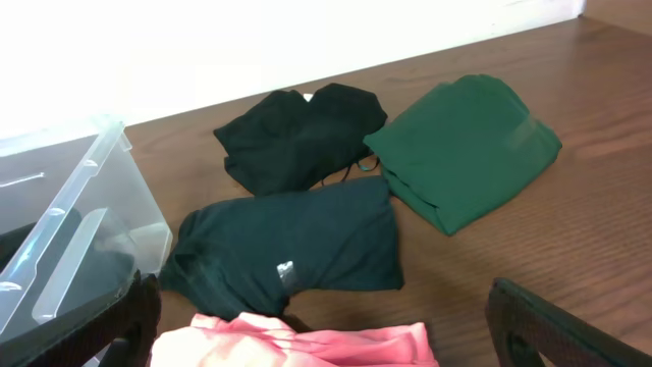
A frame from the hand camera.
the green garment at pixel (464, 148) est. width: 16 cm
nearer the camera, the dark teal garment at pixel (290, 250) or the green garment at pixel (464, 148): the dark teal garment
